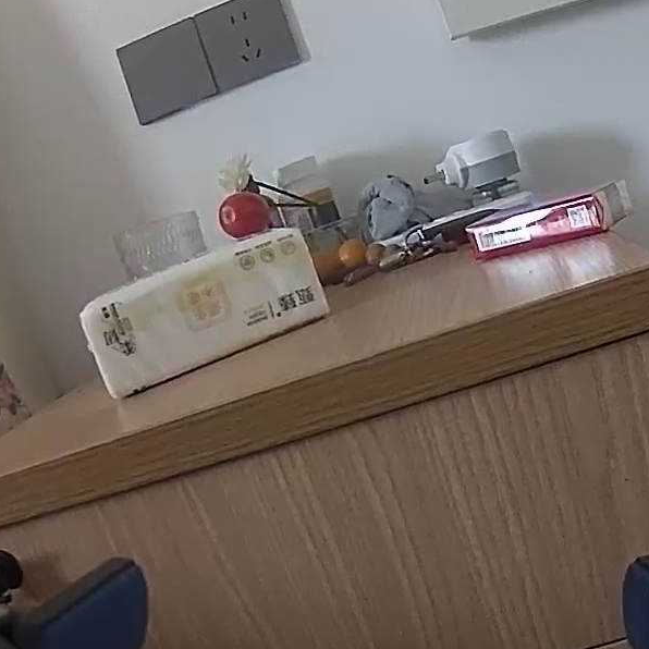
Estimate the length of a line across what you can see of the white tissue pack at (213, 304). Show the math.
Actual size ≈ 13.5 cm
Edge pixels: (91, 355), (314, 264)
Size in pixels = √((314 - 91)² + (355 - 264)²) = 241 px
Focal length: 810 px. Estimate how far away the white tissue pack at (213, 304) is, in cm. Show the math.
Distance from the camera = focal length × actual size / size in pixels = 810 × 13.5 / 241 = 45.4 cm
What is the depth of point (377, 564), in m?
0.357
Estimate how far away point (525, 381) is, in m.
0.326
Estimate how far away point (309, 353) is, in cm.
37.6
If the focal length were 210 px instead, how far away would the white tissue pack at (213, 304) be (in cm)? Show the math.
Distance from the camera = focal length × actual size / size in pixels = 210 × 13.5 / 241 = 11.8 cm
